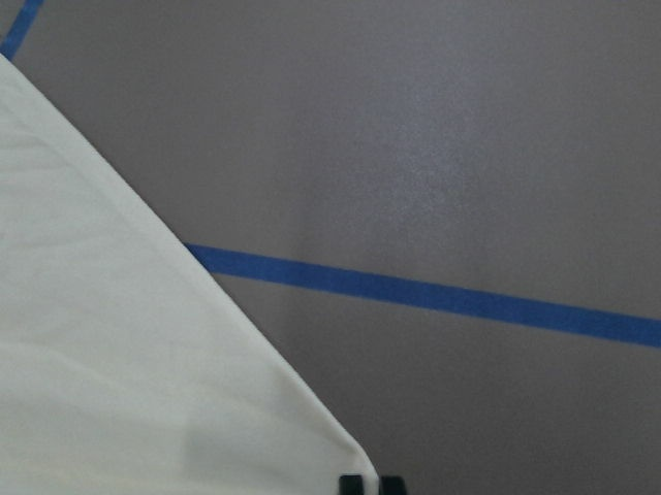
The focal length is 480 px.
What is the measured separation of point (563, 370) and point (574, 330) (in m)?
0.015

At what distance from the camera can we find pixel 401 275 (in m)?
0.181

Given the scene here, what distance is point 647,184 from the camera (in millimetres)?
189

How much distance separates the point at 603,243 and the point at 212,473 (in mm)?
164

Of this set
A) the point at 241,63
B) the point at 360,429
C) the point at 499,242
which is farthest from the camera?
the point at 241,63

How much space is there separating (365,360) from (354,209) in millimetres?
60

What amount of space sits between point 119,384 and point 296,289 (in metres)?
0.072

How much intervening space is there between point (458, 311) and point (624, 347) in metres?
0.059

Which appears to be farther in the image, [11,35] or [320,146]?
[11,35]

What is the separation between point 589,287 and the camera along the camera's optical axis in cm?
17.6

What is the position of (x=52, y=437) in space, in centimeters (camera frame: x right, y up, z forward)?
(-9.8, -6.8, 16.7)

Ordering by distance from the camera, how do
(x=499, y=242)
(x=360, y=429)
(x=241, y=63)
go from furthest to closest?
(x=241, y=63) → (x=499, y=242) → (x=360, y=429)

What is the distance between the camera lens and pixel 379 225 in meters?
0.189

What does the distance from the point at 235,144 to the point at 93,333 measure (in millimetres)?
94

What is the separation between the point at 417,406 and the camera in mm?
165

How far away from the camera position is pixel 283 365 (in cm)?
17.1

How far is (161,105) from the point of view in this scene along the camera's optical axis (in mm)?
216

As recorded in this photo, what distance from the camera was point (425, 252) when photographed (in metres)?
0.184

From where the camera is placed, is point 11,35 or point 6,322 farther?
point 11,35

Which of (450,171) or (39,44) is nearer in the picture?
(450,171)

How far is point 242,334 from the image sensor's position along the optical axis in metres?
0.176

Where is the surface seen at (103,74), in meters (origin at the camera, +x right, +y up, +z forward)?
(-0.107, 0.081, 0.224)

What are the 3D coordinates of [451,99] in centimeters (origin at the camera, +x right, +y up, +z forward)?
(5.2, 6.4, 20.8)
